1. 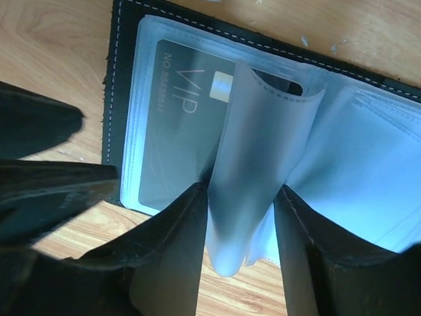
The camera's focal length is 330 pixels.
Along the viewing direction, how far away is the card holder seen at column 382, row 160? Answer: 12.4 centimetres
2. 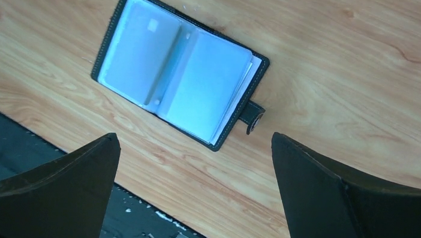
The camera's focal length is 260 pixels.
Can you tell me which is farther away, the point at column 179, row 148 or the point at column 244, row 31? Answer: the point at column 179, row 148
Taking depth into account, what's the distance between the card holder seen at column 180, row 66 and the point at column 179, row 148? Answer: 8.6 centimetres
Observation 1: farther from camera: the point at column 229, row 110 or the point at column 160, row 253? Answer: the point at column 229, row 110
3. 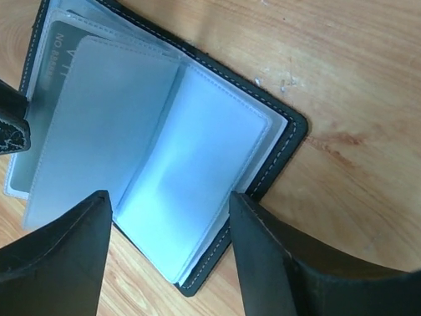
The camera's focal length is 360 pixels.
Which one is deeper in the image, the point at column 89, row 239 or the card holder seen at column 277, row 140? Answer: the card holder seen at column 277, row 140
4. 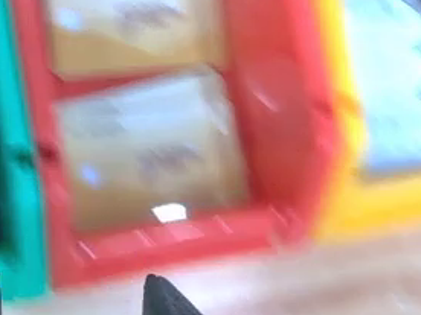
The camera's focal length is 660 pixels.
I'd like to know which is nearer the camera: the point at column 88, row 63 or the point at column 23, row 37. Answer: the point at column 23, row 37
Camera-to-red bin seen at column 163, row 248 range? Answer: 28.3 centimetres
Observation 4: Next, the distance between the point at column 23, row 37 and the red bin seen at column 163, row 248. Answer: 10.6 centimetres
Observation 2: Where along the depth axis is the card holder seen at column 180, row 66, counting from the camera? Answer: 24.2 centimetres
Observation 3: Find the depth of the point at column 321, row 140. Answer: 13.7 centimetres
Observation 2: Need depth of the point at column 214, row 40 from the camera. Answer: 23.1 centimetres
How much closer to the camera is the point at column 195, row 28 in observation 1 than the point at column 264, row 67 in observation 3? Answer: 2.5 centimetres
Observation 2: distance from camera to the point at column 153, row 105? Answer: 25.8 centimetres
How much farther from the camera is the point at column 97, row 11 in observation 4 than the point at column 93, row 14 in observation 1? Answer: 19.1 centimetres
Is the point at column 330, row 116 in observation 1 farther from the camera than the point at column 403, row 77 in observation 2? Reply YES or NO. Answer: NO
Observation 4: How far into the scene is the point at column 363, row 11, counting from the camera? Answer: 37.0 centimetres
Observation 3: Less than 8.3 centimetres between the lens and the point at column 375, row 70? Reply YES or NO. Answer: NO
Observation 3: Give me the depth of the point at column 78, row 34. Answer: 13.4 centimetres
